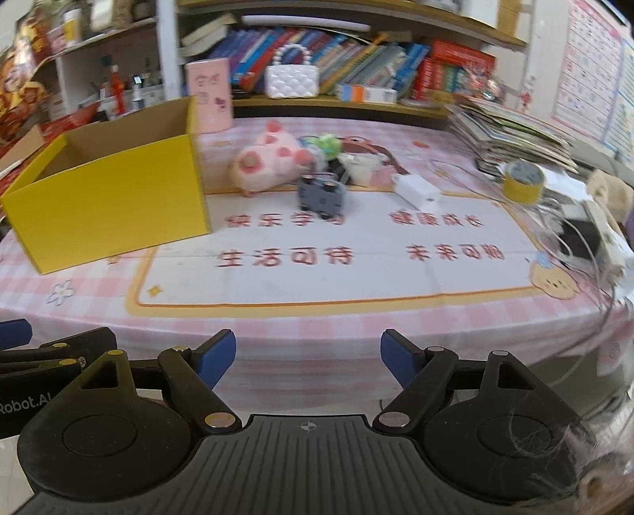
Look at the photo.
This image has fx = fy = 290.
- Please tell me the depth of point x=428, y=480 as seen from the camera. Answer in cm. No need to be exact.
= 4
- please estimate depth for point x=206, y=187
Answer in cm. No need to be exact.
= 39
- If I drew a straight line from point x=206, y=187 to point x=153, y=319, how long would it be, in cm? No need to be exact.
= 22
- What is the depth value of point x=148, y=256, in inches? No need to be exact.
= 11
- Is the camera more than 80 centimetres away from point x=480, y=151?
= no
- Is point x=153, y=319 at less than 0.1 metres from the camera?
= no
